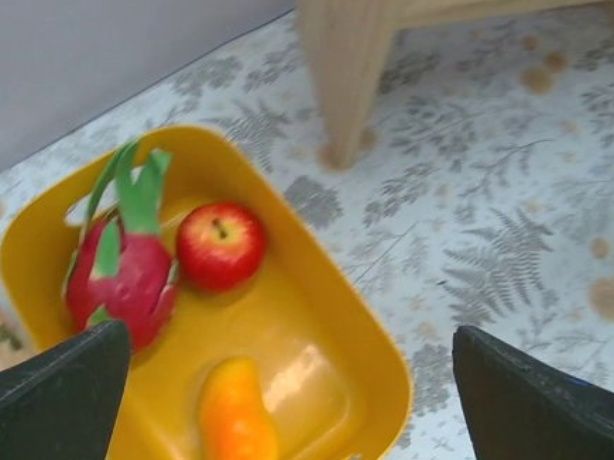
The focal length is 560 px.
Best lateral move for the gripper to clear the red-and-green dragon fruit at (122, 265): right.
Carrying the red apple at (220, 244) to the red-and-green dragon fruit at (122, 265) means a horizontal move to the left in the frame.
